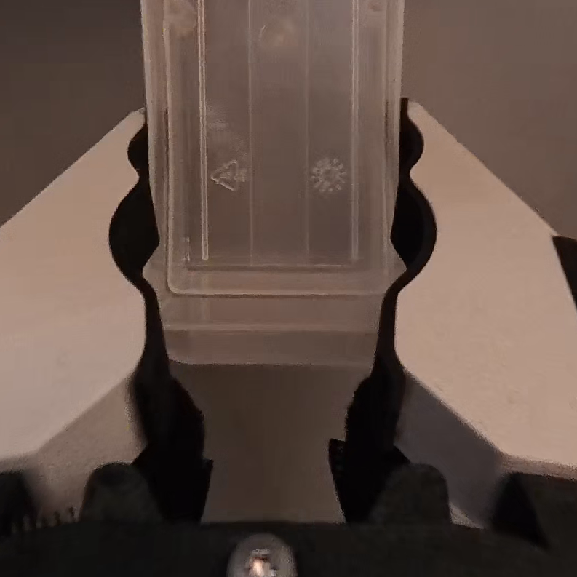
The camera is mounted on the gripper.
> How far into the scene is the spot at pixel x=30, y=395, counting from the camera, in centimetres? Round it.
7cm
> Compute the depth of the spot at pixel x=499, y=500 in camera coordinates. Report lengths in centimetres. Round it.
7cm
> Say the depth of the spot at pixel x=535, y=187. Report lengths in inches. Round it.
8in
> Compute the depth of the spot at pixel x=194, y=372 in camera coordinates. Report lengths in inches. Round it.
8in
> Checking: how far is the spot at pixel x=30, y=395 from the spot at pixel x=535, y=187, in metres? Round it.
0.18m
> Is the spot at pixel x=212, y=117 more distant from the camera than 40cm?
no
